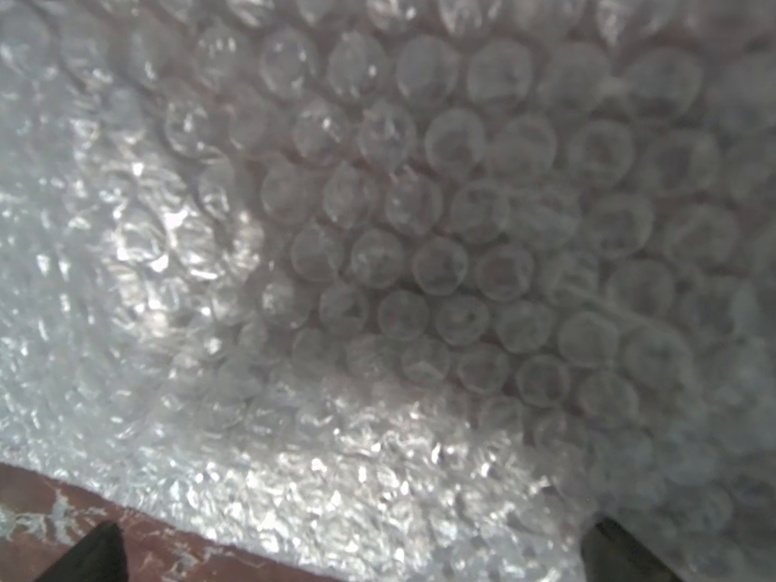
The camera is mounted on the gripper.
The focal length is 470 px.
| in-hand camera vertical offset from the gripper axis to the bubble wrap at (393, 214) | up: 6 centimeters |
